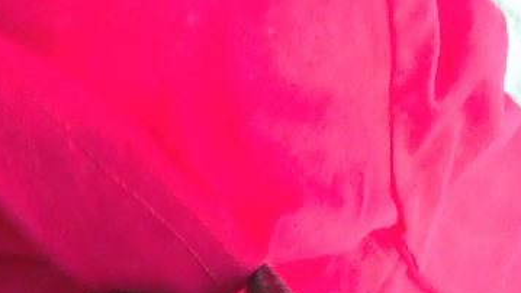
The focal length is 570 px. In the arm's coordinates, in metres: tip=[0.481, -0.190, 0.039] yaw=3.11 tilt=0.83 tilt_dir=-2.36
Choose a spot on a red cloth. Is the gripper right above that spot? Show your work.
Red cloth: pixel (58, 76)
Where the gripper would land: (197, 266)
Error right in the image ≈ -0.030 m
Error up in the image ≈ 0.050 m
Image right, in the arm's axes = (cos(yaw), sin(yaw)) = (cos(3.11), sin(3.11)) = (-1.000, 0.032)
Image up, in the arm's axes = (-sin(yaw), cos(yaw)) = (-0.032, -1.000)
Move = error right · image right + error up · image up = -0.030 · (-1.000, 0.032) + 0.050 · (-0.032, -1.000) = (0.028, -0.051) m
Goal = tip + move = (0.481, -0.190) + (0.028, -0.051) = (0.509, -0.241) m
Length of the move = √(0.028² + (-0.051)²) = 0.058 m
Lined up (within 0.02 m)? 0.058 ≥ 0.02, so no
